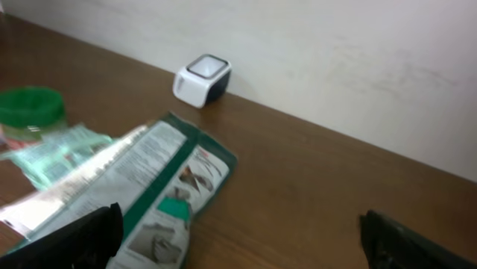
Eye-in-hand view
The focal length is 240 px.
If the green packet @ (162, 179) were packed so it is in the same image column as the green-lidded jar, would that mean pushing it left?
yes
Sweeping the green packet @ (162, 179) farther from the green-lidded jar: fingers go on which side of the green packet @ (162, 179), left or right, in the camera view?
left
